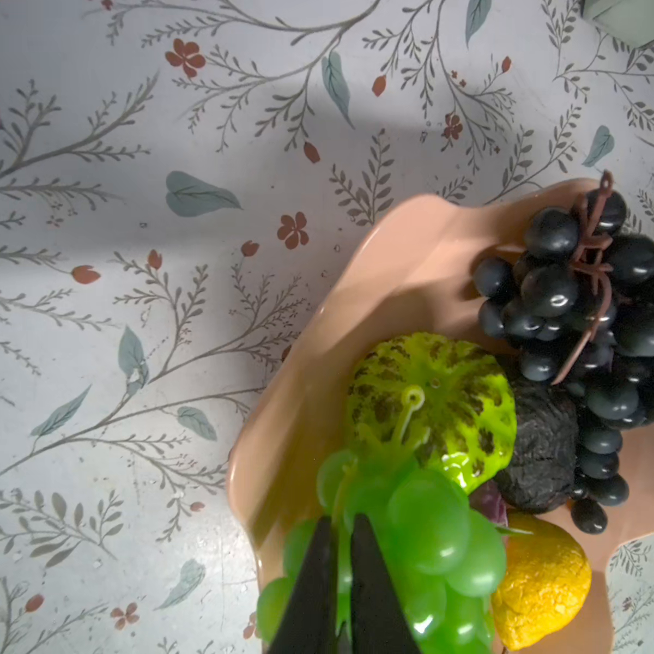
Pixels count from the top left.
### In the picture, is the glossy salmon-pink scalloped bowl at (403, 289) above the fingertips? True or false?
True.

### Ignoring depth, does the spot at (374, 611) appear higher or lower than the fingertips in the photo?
The spot at (374, 611) is lower in the photo.

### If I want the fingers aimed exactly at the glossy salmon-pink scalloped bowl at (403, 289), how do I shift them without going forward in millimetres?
Depth aside, aligning with the glossy salmon-pink scalloped bowl needs a move of 27 millimetres to the right and 32 millimetres up.

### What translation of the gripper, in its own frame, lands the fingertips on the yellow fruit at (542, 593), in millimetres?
In the end effector's own frame, reaching the yellow fruit at (542, 593) takes a move of 96 millimetres to the right, 96 millimetres down and 39 millimetres forward.

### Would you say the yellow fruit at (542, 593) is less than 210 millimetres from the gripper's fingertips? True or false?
true

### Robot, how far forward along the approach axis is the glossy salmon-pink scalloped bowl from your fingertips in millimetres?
The along-axis distance from the fingertips to the glossy salmon-pink scalloped bowl works out to 80 millimetres.

